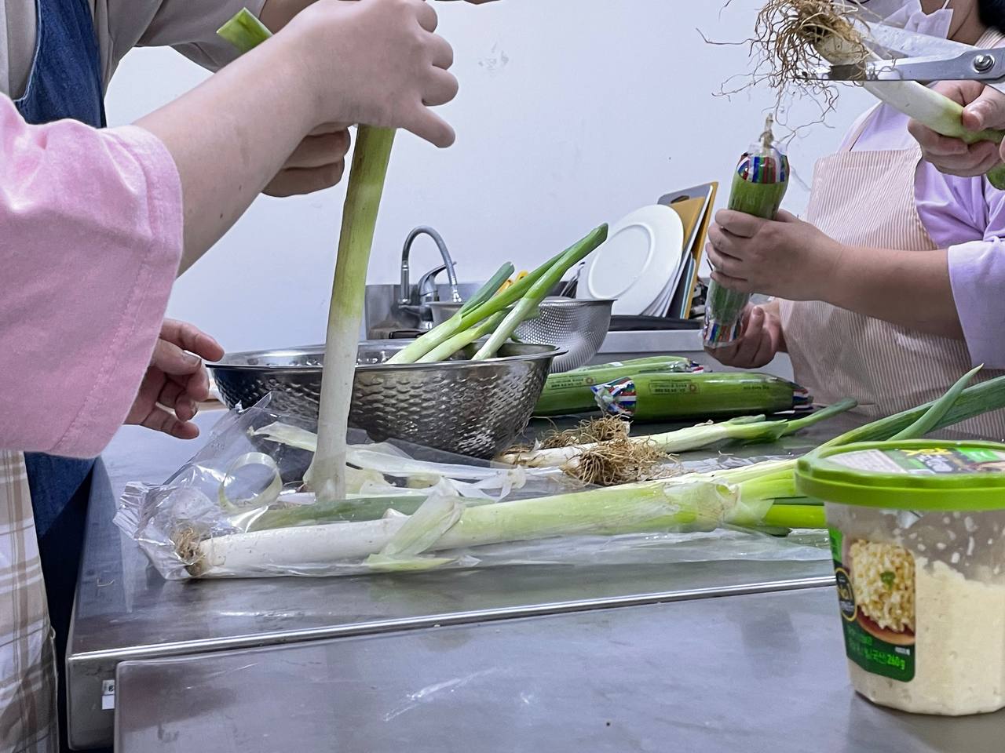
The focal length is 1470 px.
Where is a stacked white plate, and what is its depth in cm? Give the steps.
Pixel: (637, 263)
Edge pixels: (612, 312), (675, 212)
Apparent size = sqrt((675 - 612)**2 + (312 - 212)**2) = 118 px
Real size ~ 21.9 cm
Distance from the camera = focal length * real size / apparent size = 1470 * 21.9 / 118 = 272.8 cm
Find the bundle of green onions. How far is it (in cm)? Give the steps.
Pixel: (649, 448)
Edge pixels: (502, 460), (854, 405)
Apparent size = sqrt((854 - 502)**2 + (460 - 405)**2) = 356 px
Real size ~ 33.3 cm
Distance from the camera = focal length * real size / apparent size = 1470 * 33.3 / 356 = 137.5 cm
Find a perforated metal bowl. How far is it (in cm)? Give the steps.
Pixel: (403, 391)
Edge pixels: (213, 376), (535, 401)
Apparent size = sqrt((535 - 213)**2 + (401 - 376)**2) = 323 px
Real size ~ 28.4 cm
Distance from the camera = focal length * real size / apparent size = 1470 * 28.4 / 323 = 129.3 cm
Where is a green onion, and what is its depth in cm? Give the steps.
Pixel: (341, 285)
Edge pixels: (245, 8), (341, 498)
Apparent size = sqrt((341 - 245)**2 + (498 - 8)**2) = 499 px
Real size ~ 39.2 cm
Distance from the camera = focal length * real size / apparent size = 1470 * 39.2 / 499 = 115.5 cm
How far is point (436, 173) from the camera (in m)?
3.256
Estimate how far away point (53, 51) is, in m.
1.167
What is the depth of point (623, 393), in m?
1.593
